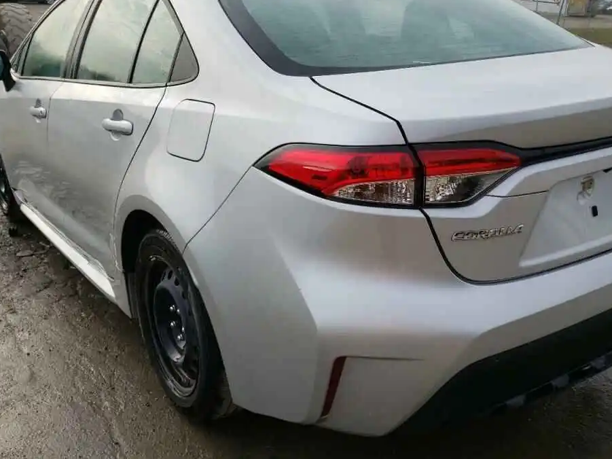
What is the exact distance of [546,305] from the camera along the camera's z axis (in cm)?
189

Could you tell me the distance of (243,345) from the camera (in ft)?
6.94

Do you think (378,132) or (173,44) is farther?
(173,44)

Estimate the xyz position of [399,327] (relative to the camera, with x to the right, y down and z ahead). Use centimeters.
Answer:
(24, 25, 181)

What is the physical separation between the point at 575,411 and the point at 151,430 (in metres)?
1.63

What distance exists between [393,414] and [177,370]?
3.50 feet

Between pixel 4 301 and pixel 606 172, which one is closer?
pixel 606 172

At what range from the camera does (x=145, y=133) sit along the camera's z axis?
2.51 metres

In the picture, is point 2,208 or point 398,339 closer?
point 398,339

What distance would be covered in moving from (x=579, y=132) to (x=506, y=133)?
27cm

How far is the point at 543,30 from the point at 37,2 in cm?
3695

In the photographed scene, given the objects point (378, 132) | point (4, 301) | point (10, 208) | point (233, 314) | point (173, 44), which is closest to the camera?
point (378, 132)

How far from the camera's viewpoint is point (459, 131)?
178 cm

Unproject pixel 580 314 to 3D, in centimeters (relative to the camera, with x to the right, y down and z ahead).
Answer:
(77, 24, 196)

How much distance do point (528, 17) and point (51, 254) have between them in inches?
124

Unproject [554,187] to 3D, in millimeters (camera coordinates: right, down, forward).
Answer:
(676, -113, 1895)

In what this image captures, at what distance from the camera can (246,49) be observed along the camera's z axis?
2237 mm

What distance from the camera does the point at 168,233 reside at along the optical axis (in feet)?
7.78

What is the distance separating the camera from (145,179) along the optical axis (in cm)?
246

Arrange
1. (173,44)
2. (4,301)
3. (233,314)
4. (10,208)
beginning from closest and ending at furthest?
(233,314) → (173,44) → (4,301) → (10,208)

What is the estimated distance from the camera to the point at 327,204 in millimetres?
1821

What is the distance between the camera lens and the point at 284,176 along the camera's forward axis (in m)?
1.90

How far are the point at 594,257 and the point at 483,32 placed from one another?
1.02 meters
